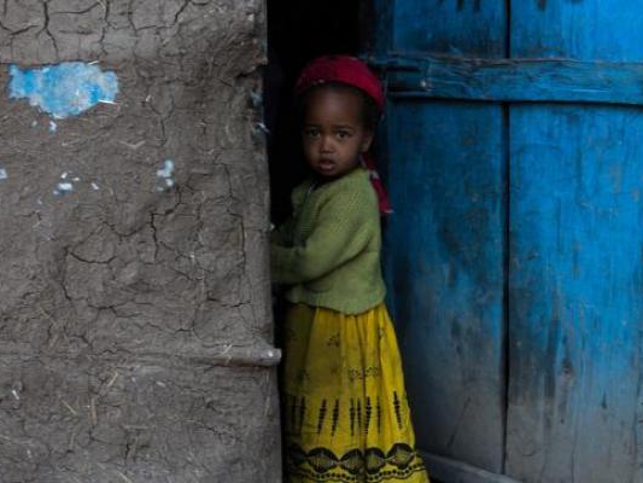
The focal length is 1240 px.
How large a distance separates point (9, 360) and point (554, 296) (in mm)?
1496

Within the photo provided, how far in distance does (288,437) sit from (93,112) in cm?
124

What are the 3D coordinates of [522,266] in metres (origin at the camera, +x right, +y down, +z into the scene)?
(0.56, 0.07, 3.47)

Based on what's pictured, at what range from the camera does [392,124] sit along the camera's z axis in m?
3.66

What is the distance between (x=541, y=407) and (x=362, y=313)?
601 millimetres

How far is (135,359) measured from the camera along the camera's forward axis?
2.74 metres

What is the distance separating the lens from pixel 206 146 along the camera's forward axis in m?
2.67

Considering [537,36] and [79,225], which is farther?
[537,36]

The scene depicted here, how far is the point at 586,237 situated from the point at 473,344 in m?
0.53

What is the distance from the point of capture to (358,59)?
3.57m

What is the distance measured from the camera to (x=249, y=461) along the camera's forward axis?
9.28ft

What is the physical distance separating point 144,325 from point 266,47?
66 centimetres

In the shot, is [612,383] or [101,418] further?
[612,383]

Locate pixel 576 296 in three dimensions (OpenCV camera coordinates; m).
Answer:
(0.69, 0.15, 3.37)

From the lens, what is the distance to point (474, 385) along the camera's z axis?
3.68 metres

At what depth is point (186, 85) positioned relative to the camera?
263cm

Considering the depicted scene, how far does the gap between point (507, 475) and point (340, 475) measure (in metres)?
0.61

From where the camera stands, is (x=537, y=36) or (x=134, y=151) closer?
(x=134, y=151)

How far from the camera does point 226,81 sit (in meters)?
2.65

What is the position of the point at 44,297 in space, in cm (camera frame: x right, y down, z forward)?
(-60, 12, 269)

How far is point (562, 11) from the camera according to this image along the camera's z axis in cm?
322
